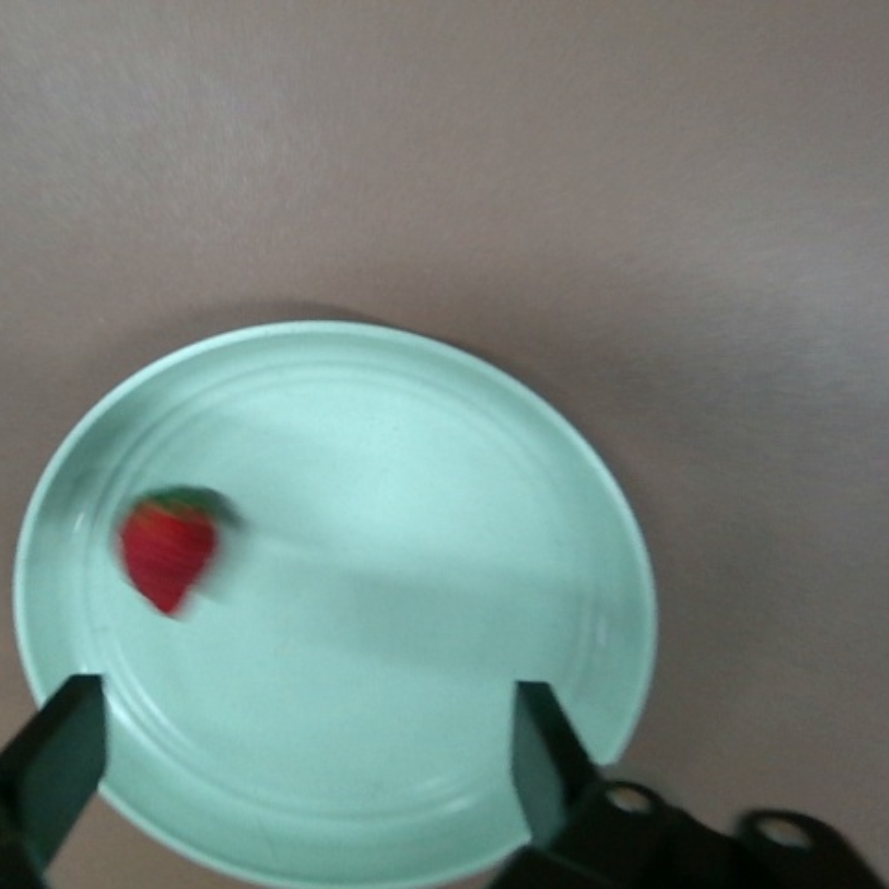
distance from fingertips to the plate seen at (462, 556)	87 mm.
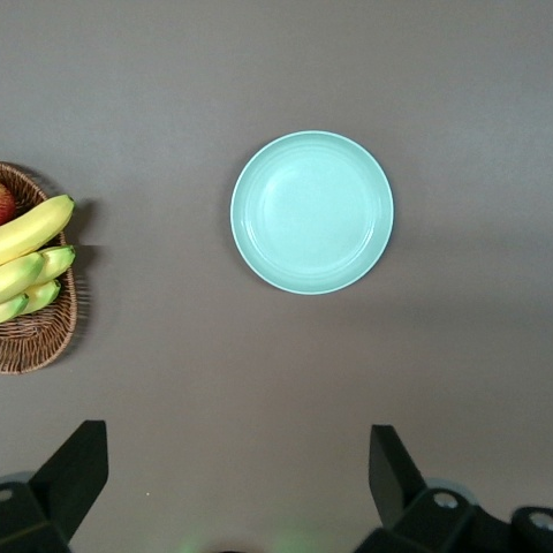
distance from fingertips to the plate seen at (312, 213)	433 mm.
